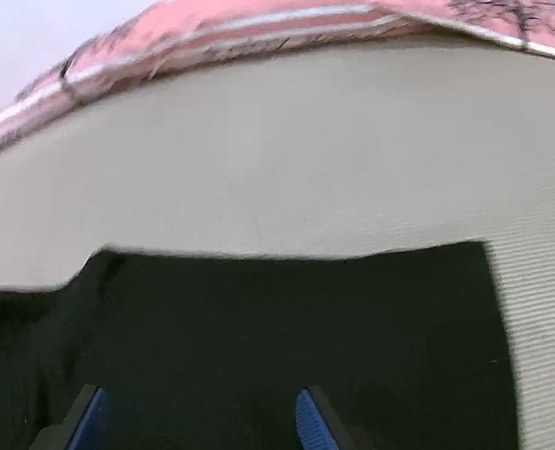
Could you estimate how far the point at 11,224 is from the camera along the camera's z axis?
13.27 inches

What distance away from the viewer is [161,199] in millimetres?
292

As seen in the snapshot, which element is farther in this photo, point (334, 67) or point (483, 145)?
point (334, 67)

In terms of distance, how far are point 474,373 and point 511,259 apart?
83 millimetres

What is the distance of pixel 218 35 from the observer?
371mm

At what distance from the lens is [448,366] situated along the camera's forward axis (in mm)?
170

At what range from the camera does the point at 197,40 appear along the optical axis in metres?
0.376

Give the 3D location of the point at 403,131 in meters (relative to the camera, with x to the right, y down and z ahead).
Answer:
(0.104, -0.079, 0.288)

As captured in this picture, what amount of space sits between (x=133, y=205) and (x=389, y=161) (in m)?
0.208

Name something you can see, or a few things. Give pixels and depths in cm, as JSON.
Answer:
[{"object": "pants", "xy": [263, 357], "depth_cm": 19.1}, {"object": "pink blanket", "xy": [294, 9], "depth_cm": 34.9}]

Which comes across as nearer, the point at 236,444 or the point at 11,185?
the point at 236,444

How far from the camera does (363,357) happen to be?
182mm

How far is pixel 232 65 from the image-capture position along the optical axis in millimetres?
406

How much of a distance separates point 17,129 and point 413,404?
57.8 centimetres

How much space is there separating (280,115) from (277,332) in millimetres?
204

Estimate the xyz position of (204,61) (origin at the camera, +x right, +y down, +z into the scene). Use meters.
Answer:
(-0.076, -0.198, 0.407)

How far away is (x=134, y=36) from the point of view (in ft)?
1.250

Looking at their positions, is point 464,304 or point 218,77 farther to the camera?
point 218,77
